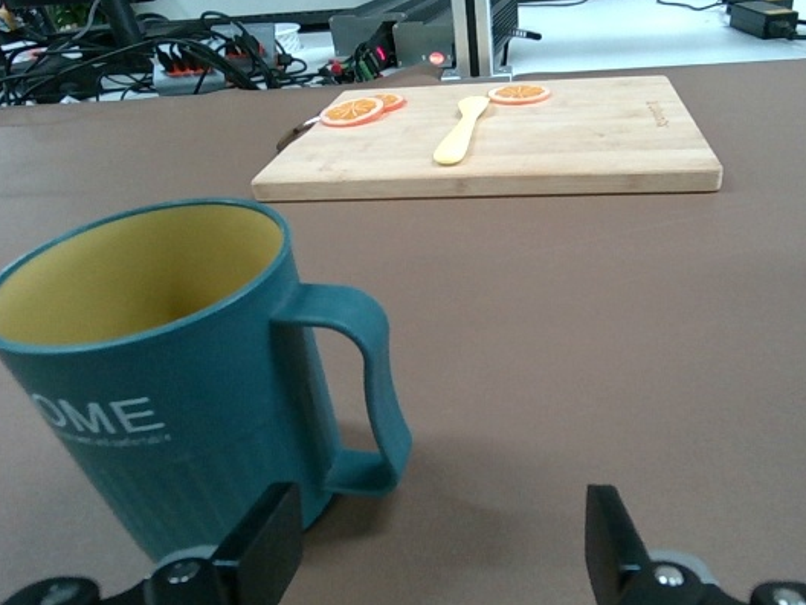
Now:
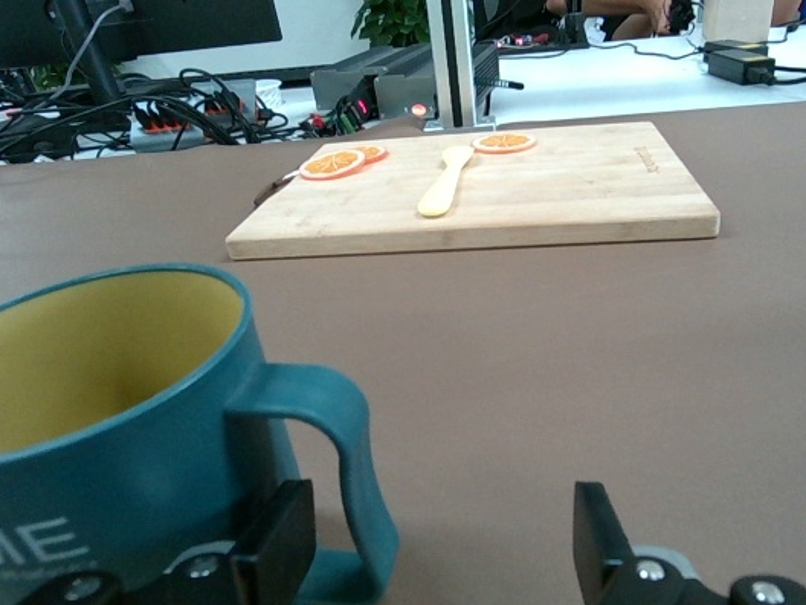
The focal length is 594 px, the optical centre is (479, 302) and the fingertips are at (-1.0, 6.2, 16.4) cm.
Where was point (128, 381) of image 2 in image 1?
[181, 296]
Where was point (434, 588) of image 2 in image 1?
[441, 485]
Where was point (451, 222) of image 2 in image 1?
[464, 170]
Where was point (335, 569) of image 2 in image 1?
[357, 463]
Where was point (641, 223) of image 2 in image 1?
[646, 176]
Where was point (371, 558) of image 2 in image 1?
[389, 453]
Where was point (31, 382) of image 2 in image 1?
[100, 295]
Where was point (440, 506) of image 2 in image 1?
[449, 420]
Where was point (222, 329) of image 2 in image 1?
[264, 255]
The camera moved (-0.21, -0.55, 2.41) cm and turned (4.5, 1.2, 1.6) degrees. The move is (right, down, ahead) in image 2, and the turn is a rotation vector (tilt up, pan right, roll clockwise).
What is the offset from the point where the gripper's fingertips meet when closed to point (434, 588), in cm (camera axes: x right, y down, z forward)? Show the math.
Same point in image 1: (441, 485)
Lens distortion: small
With the camera's turn undone = (441, 485) rotated by (-4.5, -1.2, -1.6) degrees = (433, 539)
Disparity in y = 539 - 588 = -49 px
Pixels from centre = 539 - 302 = 237 px
Depth = (focal length × move down - pixels from centre × move ahead) / disparity = (594 × (-0.55) - 237 × 2.41) / (-49) = (-326.7 - 571.17) / (-49) = -897.87 / (-49) = 18.3 cm
Right of the camera = (x - centre x) × depth / focal length = (434 - 479) × 18.3 / 594 = -1.4 cm
Down from the camera = (y - centre y) × depth / focal length = (588 - 302) × 18.3 / 594 = 8.8 cm
From the fingertips = (right, down, depth) - fingertips = (-1.4, 8.8, 18.3) - (-1.0, 6.2, 16.4) = (-0.4, 2.6, 1.9) cm
If I closed now, would that point be between the fingertips? no
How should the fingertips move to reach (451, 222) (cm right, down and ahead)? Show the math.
Same point in image 1: (464, 170)
Lens distortion: small
With the camera's turn undone = (464, 170) rotated by (-4.5, -1.2, -1.6) degrees = (449, 219)
Disparity in y = 219 - 222 = -3 px, too small to triangulate
Depth ≈ 39.4 cm
Right of the camera = (x - centre x) × depth / focal length = (451 - 479) × 39.4 / 594 = -1.9 cm
Down from the camera = (y - centre y) × depth / focal length = (222 - 302) × 39.4 / 594 = -5.3 cm
From the fingertips = (right, down, depth) - fingertips = (-1.9, -5.3, 39.4) - (-1.0, 6.2, 16.4) = (-0.9, -11.5, 23.0) cm
If I closed now, would that point be between the fingertips? no
